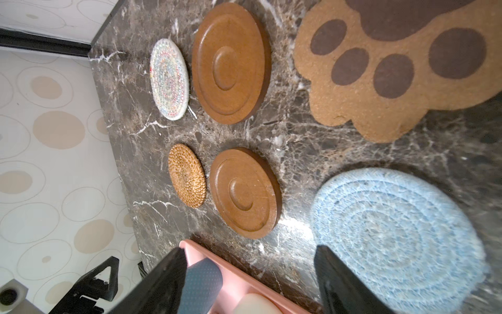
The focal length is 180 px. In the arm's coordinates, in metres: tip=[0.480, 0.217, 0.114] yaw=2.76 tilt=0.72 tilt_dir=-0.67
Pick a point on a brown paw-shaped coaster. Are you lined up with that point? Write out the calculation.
Brown paw-shaped coaster: at (391, 60)
Where the gripper would land if lowered vertically: (314, 190)
Gap right in the image: about 0.040 m
Gap up in the image: about 0.098 m
Image right, in the arm's axes = (cos(yaw), sin(yaw)) = (cos(2.76), sin(2.76)) = (-0.928, 0.372)
Image up, in the arm's axes = (-sin(yaw), cos(yaw)) = (-0.372, -0.928)
Move = gap right * image right + gap up * image up = 0.040 * (-0.928, 0.372) + 0.098 * (-0.372, -0.928) = (-0.074, -0.076) m
New position = tip + move = (0.480, 0.217) + (-0.074, -0.076) = (0.406, 0.141) m
Length of the move = sqrt((-0.074)^2 + (-0.076)^2) = 0.106 m
Lined up (within 0.02 m)? 0.106 >= 0.02, so no
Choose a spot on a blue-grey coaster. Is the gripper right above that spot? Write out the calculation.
Blue-grey coaster: at (391, 225)
Where the gripper would land if lowered vertically: (314, 190)
Gap right in the image: about 0.060 m
Gap up in the image: about -0.006 m
Image right, in the arm's axes = (cos(yaw), sin(yaw)) = (cos(2.76), sin(2.76)) = (-0.928, 0.372)
Image up, in the arm's axes = (-sin(yaw), cos(yaw)) = (-0.372, -0.928)
Move = gap right * image right + gap up * image up = 0.060 * (-0.928, 0.372) + (-0.006) * (-0.372, -0.928) = (-0.053, 0.028) m
New position = tip + move = (0.480, 0.217) + (-0.053, 0.028) = (0.427, 0.245) m
Length of the move = sqrt((-0.053)^2 + 0.028^2) = 0.060 m
Lined up (within 0.02 m)? 0.060 >= 0.02, so no
